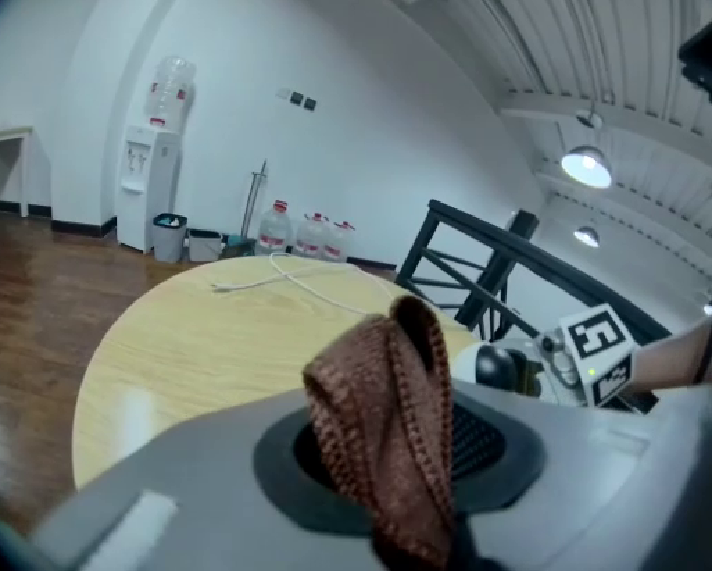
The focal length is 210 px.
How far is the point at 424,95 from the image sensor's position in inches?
56.95

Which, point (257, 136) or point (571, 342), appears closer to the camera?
point (571, 342)

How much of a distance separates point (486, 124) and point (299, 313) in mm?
2932

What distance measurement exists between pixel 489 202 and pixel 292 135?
2717 mm

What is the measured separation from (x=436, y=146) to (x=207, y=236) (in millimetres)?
2249

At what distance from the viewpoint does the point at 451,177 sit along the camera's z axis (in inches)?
82.39

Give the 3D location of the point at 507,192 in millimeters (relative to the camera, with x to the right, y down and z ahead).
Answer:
(2339, -1465, 2577)

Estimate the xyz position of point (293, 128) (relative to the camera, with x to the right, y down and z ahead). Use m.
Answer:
(-0.509, -1.178, 1.350)

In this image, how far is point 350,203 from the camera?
6.138 ft

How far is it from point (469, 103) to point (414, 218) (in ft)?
4.829

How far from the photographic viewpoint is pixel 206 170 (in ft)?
4.180

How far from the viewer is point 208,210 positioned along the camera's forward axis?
56.67 inches

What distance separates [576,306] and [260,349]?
176.58 inches

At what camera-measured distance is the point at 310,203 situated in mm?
1738

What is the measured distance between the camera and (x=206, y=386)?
0.157 metres

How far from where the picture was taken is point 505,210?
2.794 metres

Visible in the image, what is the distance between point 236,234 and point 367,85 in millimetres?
1627

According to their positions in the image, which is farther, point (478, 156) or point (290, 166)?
point (478, 156)

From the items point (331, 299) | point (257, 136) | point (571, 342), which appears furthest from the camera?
point (257, 136)

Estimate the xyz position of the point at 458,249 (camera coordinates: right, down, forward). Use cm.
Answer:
(142.2, -50.2, 265.7)

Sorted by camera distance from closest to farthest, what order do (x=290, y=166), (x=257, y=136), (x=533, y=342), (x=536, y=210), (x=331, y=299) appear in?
(x=533, y=342)
(x=331, y=299)
(x=257, y=136)
(x=290, y=166)
(x=536, y=210)

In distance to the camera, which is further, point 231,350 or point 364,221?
point 364,221

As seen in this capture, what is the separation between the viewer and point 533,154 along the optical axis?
2.290m
